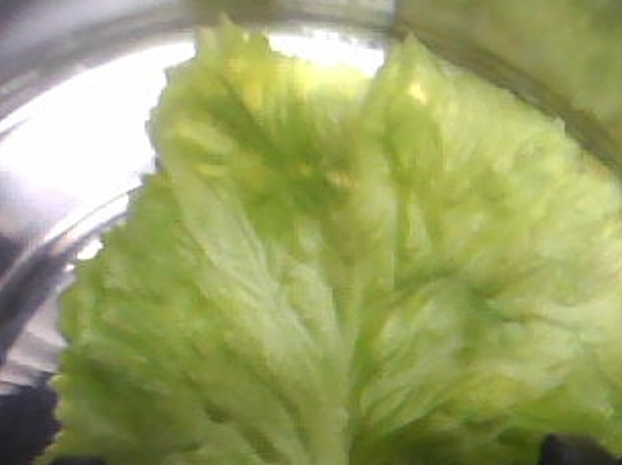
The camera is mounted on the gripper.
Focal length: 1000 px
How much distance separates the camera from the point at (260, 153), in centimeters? I'd say 13.1 centimeters.
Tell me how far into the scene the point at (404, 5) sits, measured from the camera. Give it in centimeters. I'd estimate 19.5 centimeters.
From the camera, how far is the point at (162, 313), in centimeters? Maybe 13.0 centimeters.
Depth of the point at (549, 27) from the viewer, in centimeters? I'd estimate 18.6 centimeters.
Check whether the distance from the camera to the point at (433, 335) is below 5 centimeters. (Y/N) N
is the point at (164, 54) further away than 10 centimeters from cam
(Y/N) Y
